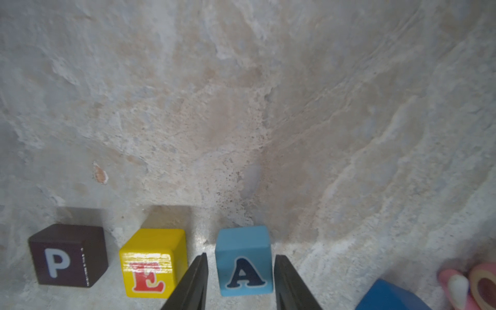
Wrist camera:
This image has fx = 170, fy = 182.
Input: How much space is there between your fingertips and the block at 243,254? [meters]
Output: 0.008
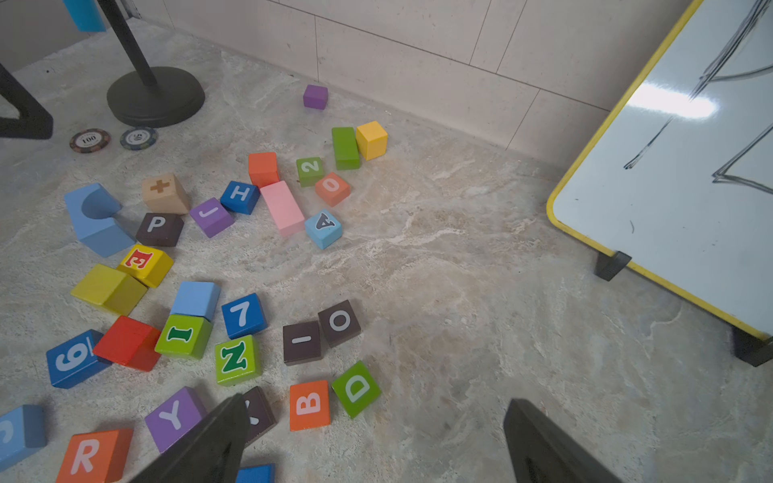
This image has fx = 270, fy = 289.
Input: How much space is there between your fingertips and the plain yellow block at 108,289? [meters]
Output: 0.261
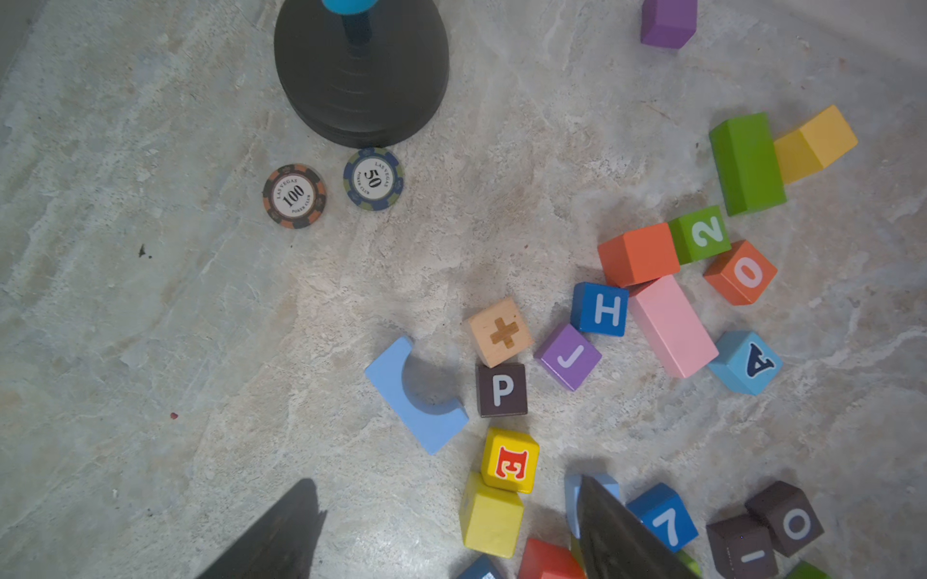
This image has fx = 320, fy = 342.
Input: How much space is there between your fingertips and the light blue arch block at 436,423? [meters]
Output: 0.087
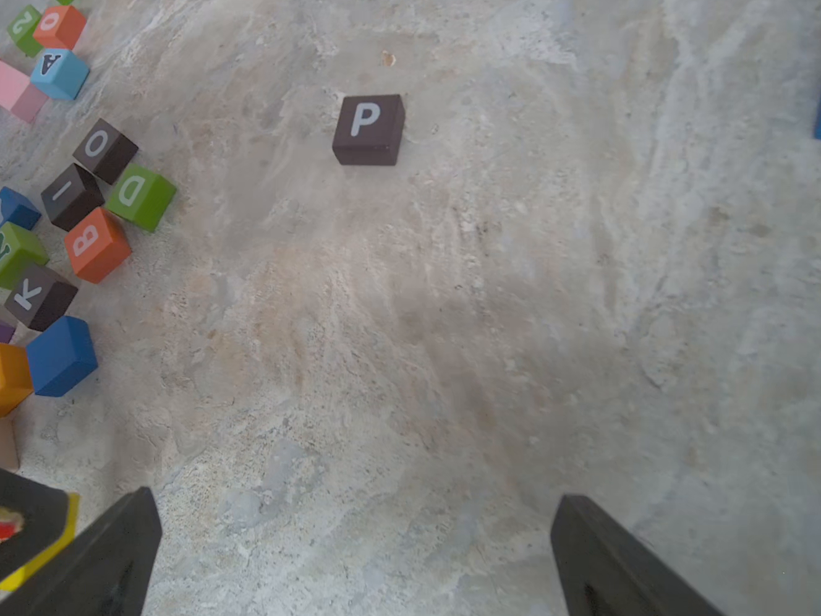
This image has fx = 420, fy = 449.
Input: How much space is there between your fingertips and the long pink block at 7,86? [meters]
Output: 0.415
